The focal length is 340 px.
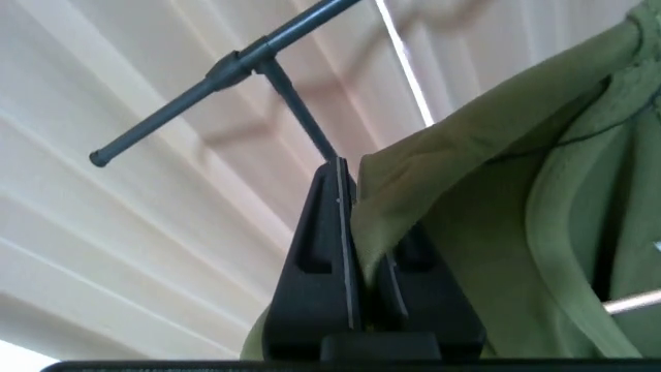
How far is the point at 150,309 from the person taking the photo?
1.040 m

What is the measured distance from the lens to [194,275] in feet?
3.186

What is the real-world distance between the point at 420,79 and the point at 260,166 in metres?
0.365

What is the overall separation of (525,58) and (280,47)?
0.472 m

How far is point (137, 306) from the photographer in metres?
1.012

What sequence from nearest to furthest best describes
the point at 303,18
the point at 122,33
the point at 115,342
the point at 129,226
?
the point at 303,18 < the point at 122,33 < the point at 129,226 < the point at 115,342

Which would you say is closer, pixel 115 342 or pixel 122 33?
pixel 122 33

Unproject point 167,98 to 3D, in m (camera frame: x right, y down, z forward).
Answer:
(-0.288, -0.156, 0.612)

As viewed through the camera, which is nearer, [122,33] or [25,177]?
[122,33]

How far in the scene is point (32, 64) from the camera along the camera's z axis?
56.6cm

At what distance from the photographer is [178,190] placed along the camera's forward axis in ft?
2.510

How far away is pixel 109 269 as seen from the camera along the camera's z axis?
35.02 inches

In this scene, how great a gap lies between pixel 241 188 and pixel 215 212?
12.2 centimetres

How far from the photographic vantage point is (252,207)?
31.45 inches

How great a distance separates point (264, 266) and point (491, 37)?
0.776 meters

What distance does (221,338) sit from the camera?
1225mm

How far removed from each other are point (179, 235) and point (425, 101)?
66.6 cm

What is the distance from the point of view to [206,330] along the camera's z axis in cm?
117.7

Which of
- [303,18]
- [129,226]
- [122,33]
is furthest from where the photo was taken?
[129,226]

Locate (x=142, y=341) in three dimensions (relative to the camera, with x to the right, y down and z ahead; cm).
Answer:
(-60.9, 51.8, 110.4)

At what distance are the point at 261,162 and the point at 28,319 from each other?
79.3 cm

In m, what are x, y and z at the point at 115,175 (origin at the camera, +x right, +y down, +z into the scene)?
(-0.454, -0.020, 0.722)

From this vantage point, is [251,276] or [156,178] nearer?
[156,178]
